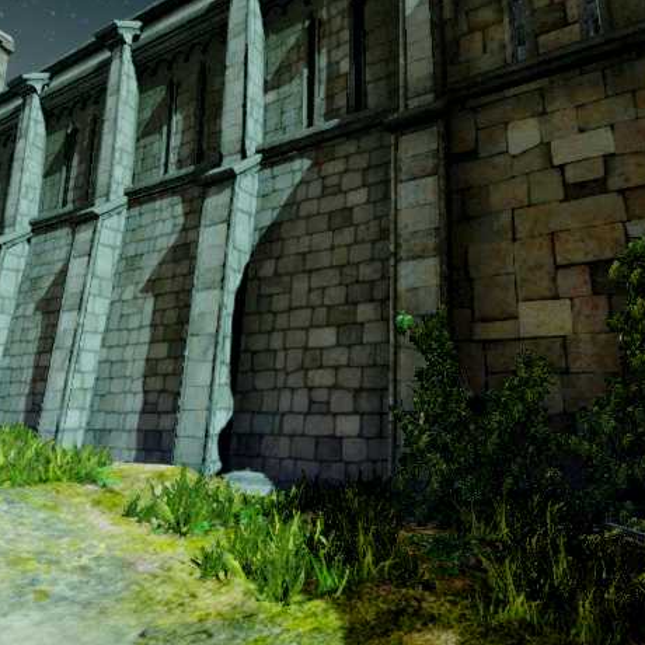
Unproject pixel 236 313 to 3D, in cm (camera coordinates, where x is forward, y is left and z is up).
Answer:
(756, 137, 16)

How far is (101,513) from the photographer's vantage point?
5.03 meters

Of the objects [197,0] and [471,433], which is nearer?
[471,433]

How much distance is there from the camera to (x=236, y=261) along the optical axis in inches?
301

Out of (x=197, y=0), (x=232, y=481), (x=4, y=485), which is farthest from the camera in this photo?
(x=197, y=0)

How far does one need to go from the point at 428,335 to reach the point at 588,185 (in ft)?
9.08

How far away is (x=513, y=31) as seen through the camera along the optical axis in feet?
20.3

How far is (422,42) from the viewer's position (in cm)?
646

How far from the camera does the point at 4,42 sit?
1629 cm

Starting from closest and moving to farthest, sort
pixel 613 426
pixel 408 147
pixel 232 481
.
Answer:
pixel 613 426, pixel 408 147, pixel 232 481

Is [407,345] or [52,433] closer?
[407,345]

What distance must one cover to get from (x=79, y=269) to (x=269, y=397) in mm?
5392

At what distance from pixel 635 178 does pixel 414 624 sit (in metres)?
5.20

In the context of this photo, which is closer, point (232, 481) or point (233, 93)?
point (232, 481)

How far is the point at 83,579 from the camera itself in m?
3.56

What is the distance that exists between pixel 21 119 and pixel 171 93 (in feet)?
17.2

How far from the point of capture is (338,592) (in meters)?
2.96

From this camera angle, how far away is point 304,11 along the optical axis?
8.40 meters

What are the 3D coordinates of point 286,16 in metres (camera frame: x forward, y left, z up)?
(8.63, 0.65, 5.94)

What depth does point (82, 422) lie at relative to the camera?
919cm

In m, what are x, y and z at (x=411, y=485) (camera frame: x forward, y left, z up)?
(4.81, -0.98, -1.75)

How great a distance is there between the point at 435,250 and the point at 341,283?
1.72 metres

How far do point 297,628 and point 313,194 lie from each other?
621 cm
